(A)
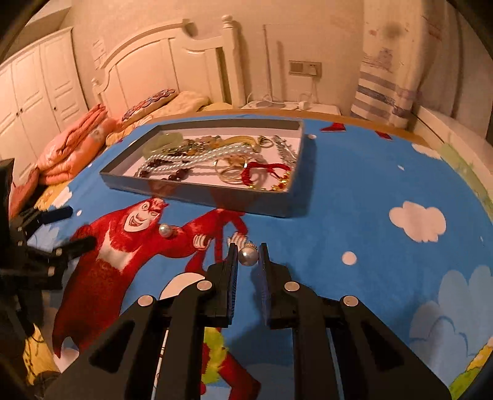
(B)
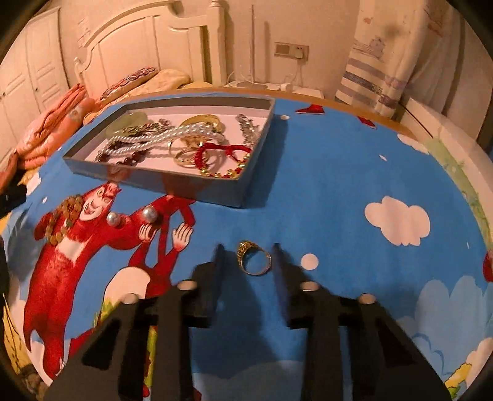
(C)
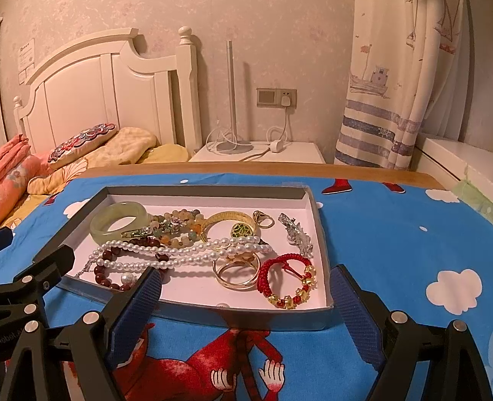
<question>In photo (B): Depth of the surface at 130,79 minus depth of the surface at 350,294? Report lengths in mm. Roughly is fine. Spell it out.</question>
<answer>Five hundred eighty-six millimetres.</answer>
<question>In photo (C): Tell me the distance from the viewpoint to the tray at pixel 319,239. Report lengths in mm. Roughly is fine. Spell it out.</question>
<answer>Two hundred six millimetres.</answer>
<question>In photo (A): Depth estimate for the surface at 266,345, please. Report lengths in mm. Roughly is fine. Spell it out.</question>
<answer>One hundred millimetres.</answer>
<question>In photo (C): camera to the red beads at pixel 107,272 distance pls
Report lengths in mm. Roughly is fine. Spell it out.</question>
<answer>Two hundred two millimetres.</answer>
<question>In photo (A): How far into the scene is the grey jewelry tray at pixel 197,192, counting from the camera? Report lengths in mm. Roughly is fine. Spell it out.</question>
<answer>One hundred eighty-seven millimetres.</answer>
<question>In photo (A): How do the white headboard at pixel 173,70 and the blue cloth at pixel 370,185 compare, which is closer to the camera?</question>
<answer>The blue cloth.</answer>
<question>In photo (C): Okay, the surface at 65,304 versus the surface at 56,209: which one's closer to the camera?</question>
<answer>The surface at 65,304.</answer>
